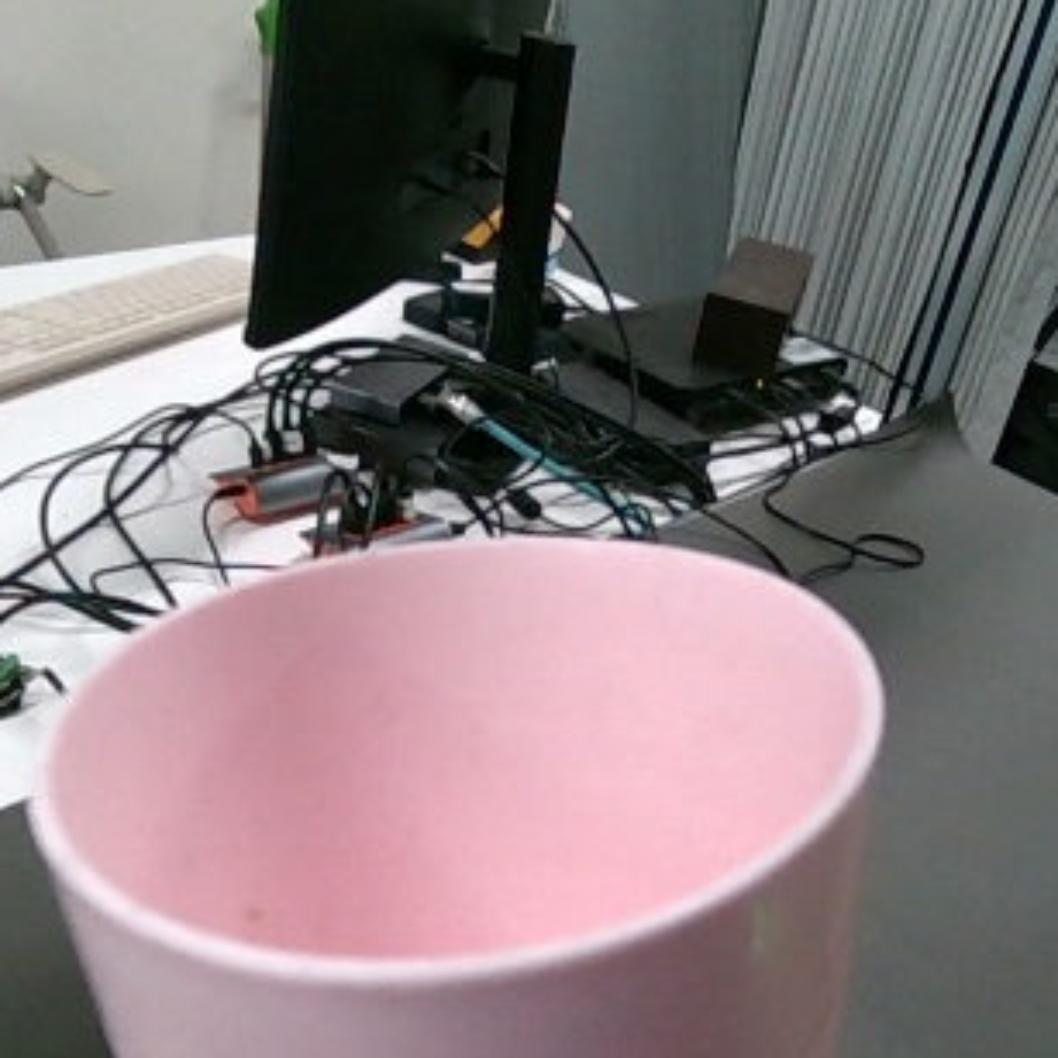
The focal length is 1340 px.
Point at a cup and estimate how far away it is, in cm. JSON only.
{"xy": [449, 852], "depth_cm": 15.1}
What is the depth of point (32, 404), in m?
1.058
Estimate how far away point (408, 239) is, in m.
1.012
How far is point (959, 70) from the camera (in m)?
2.220
